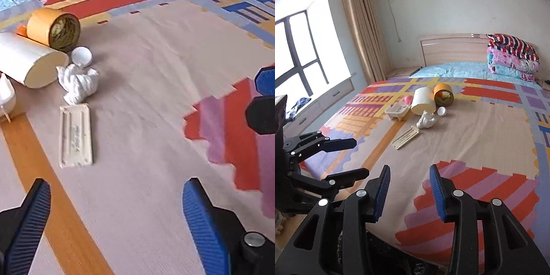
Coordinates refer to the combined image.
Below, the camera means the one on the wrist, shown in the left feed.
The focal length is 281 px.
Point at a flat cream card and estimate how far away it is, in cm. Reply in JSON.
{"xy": [77, 135], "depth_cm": 21.7}
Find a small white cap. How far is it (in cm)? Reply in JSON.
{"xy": [81, 55], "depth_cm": 27.9}
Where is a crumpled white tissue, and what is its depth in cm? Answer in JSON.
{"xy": [78, 84], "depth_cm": 23.5}
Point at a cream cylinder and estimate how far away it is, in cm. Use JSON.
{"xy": [22, 65], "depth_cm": 24.6}
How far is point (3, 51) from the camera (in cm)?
26.7
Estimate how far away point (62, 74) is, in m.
0.248
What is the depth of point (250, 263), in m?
0.067
